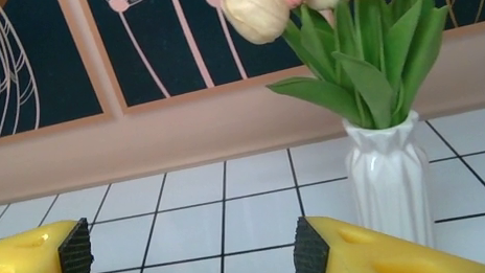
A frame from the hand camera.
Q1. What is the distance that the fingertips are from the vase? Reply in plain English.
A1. Distance is 25.5 centimetres.

